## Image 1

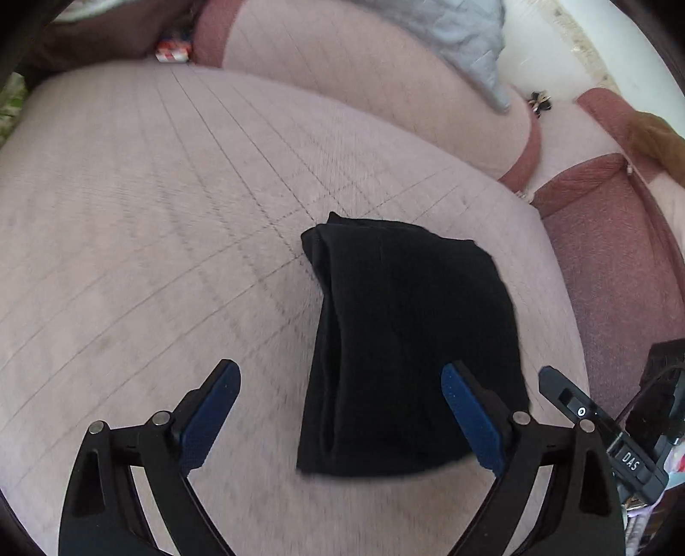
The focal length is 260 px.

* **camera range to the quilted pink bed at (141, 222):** 6 inches
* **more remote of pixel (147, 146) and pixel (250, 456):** Pixel (147, 146)
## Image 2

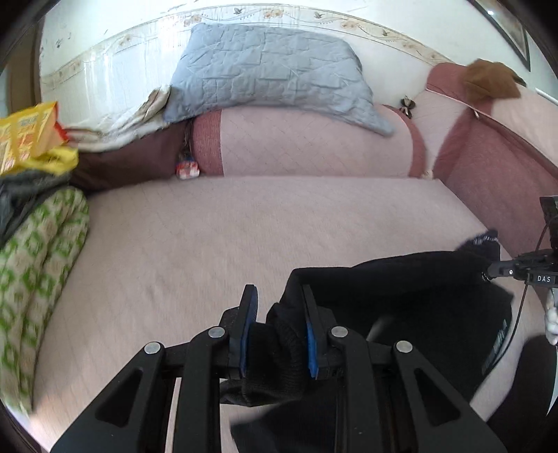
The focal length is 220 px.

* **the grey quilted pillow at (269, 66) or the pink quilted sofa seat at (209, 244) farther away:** The grey quilted pillow
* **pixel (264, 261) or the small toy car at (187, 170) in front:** Pixel (264, 261)
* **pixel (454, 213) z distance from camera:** 20 inches
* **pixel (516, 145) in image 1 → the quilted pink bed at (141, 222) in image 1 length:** 27 inches
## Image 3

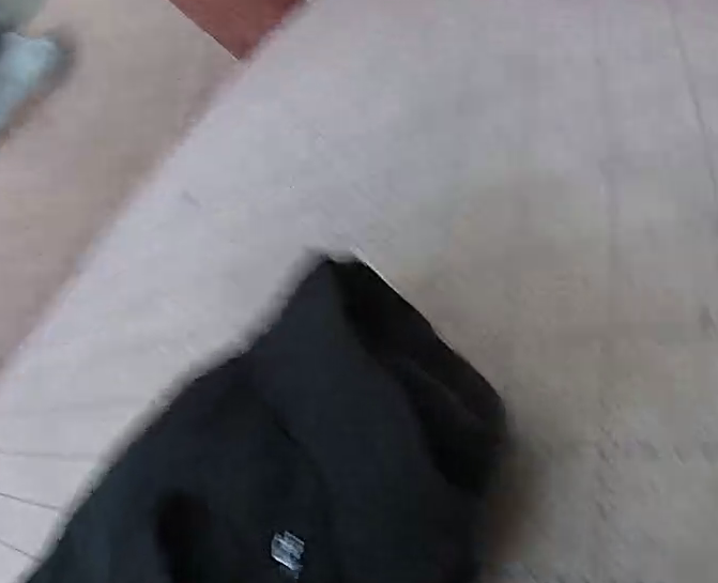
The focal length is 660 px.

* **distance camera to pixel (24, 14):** 23 inches
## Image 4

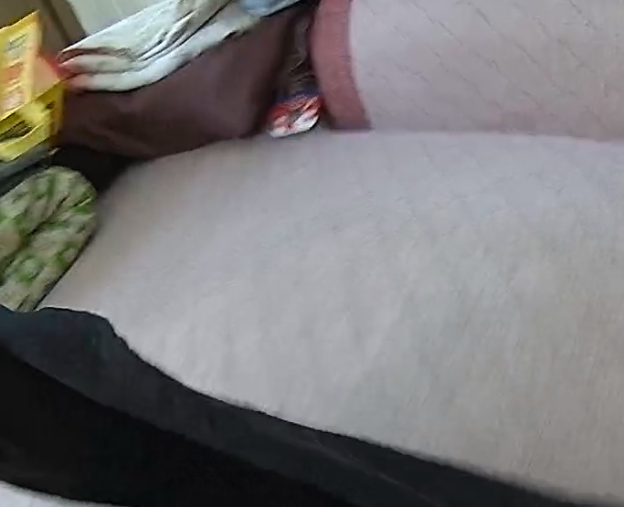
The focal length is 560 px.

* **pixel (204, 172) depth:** 30 inches
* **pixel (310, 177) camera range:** 24 inches
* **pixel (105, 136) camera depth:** 34 inches
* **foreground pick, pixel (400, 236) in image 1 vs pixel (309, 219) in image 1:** Pixel (400, 236) in image 1
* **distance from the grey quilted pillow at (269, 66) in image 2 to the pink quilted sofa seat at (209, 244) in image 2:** 18 inches
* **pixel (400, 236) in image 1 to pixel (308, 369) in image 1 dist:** 4 inches
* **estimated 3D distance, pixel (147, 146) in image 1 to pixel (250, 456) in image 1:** 12 inches
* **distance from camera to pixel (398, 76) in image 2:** 24 inches
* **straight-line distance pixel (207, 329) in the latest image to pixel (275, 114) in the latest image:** 15 inches
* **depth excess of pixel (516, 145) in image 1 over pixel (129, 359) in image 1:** 13 inches
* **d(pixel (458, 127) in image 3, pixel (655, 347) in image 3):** 7 inches
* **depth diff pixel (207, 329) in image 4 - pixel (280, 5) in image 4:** -9 inches
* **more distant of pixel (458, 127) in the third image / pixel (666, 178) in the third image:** Pixel (458, 127) in the third image
